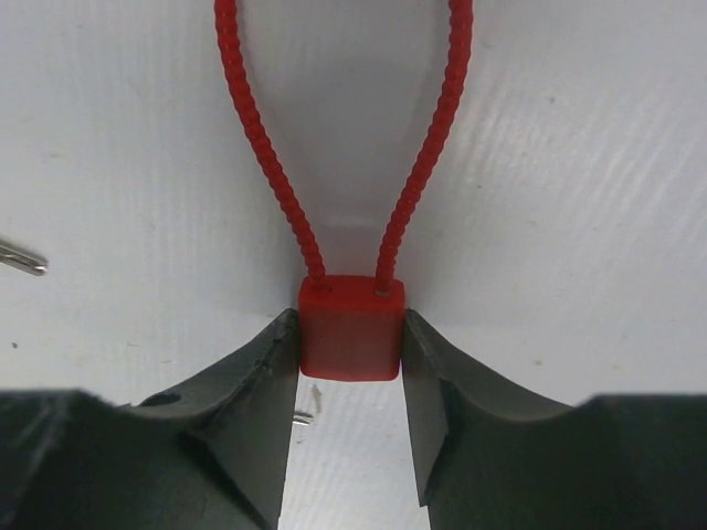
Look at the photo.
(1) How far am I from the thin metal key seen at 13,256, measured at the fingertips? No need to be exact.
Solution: Approximately 0.12 m.
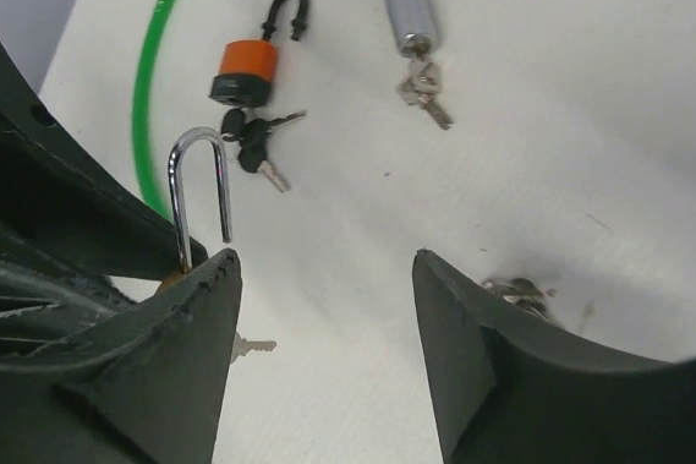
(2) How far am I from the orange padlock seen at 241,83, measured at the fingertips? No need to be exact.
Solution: Approximately 0.20 m.
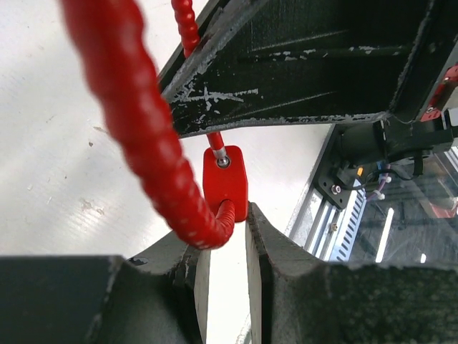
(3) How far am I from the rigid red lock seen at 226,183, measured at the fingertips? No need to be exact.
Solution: Approximately 0.03 m.
